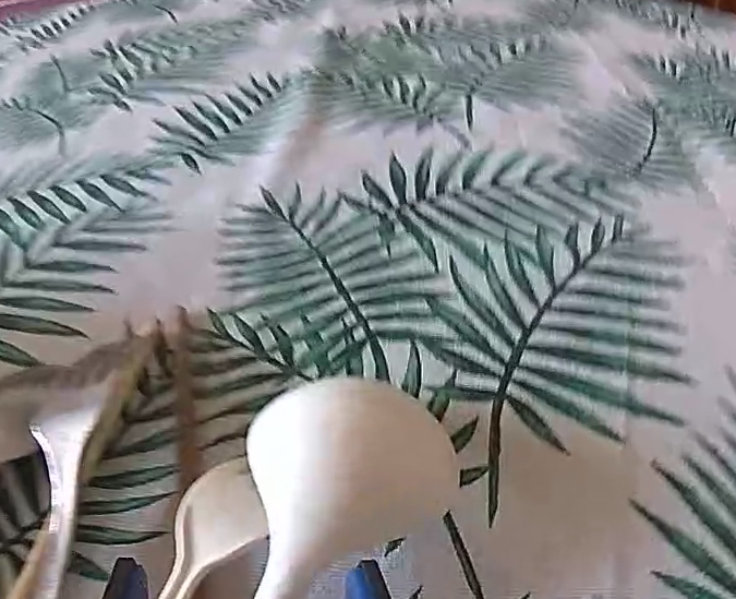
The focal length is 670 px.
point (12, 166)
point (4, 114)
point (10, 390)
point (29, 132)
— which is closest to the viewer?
point (10, 390)

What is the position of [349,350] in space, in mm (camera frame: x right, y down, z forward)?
(-6, 16, 209)

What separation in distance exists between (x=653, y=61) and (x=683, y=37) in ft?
0.271

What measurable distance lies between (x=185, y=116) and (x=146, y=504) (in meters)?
0.234

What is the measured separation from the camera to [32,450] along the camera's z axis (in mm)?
179

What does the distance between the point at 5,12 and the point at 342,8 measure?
89.2cm

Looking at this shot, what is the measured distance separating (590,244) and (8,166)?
28.7cm

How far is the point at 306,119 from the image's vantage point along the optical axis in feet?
1.079

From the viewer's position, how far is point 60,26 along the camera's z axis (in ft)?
1.679

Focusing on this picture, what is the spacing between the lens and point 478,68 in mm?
376

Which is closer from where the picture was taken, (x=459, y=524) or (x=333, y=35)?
(x=459, y=524)

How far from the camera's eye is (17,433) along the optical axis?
0.586 ft

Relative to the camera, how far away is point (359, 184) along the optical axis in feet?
0.919

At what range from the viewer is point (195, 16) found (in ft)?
1.577

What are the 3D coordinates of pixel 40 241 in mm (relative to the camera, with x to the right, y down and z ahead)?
(-136, -28, 261)

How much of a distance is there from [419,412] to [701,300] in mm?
132

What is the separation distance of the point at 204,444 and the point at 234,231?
10.1cm

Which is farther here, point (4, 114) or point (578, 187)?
point (4, 114)

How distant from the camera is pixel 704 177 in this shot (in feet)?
0.962

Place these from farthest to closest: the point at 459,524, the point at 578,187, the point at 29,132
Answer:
1. the point at 29,132
2. the point at 578,187
3. the point at 459,524

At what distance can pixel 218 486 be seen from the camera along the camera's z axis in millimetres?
150

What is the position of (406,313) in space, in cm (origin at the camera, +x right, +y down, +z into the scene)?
(1.3, 0.4, 22.1)
